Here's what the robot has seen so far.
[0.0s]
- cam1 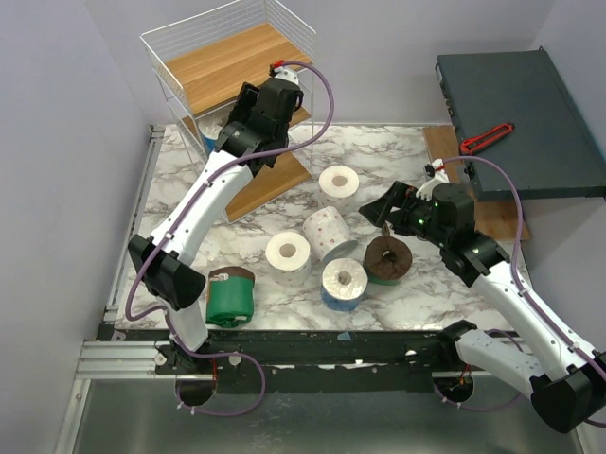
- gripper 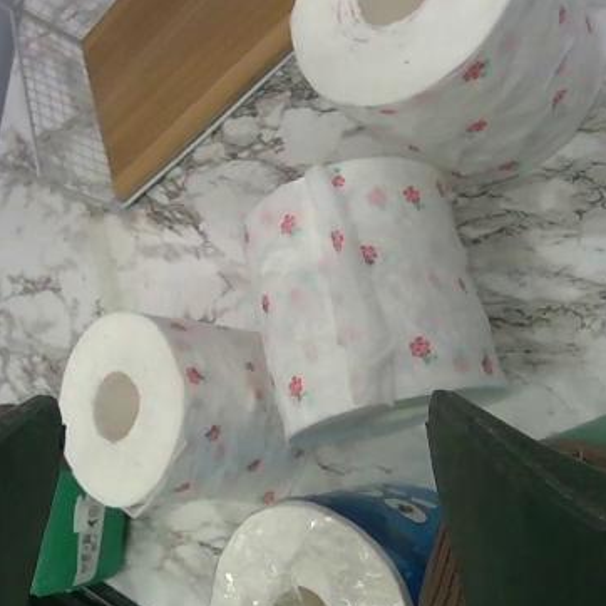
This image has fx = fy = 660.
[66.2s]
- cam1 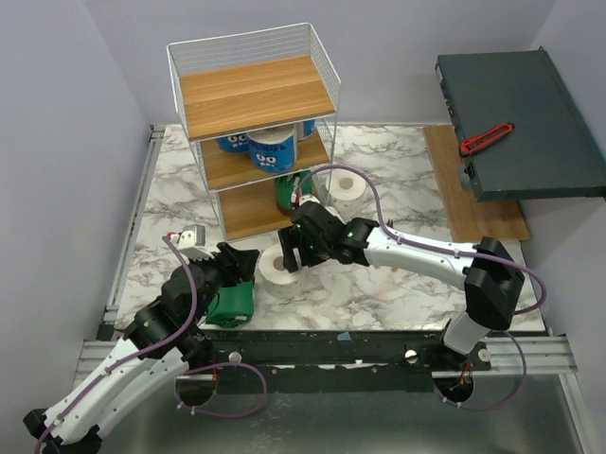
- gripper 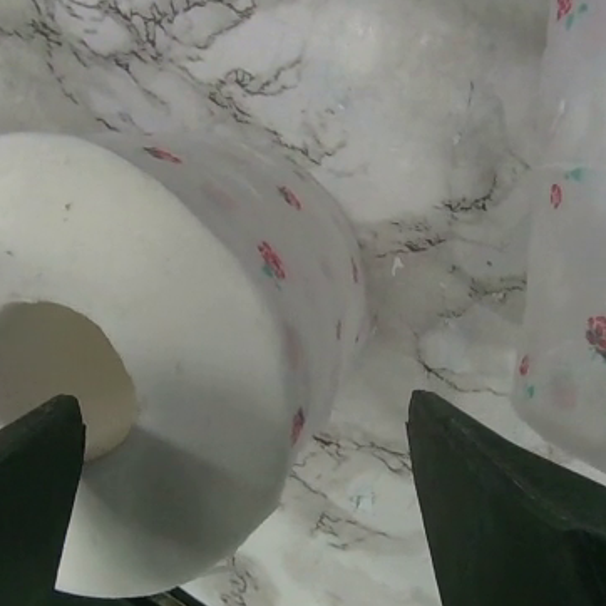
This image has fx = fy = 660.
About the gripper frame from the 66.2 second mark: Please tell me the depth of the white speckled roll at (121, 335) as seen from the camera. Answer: Estimated at 0.139 metres.
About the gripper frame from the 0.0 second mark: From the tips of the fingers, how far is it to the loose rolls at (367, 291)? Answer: The loose rolls at (367, 291) is 0.147 metres away.
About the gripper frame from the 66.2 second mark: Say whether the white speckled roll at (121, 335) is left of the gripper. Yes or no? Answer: Yes
